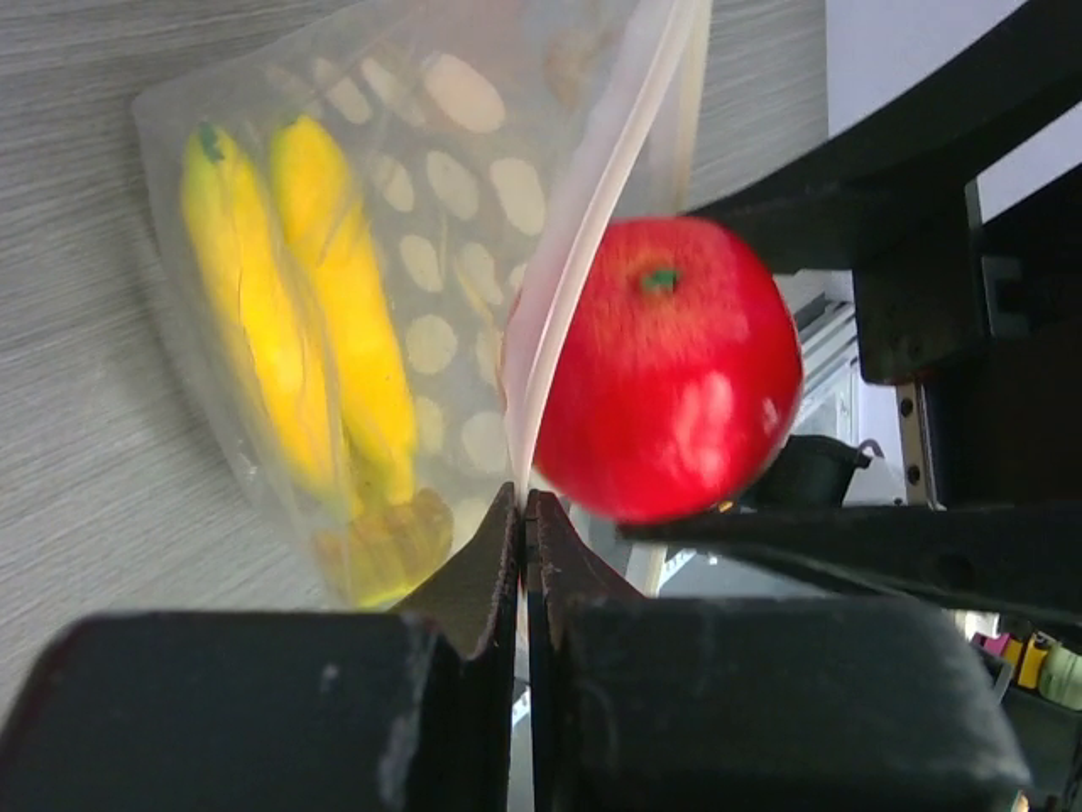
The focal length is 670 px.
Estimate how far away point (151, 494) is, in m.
0.314
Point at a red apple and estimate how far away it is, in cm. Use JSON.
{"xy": [673, 398], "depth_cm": 14.9}
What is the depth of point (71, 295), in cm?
27.8
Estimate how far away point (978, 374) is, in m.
0.163
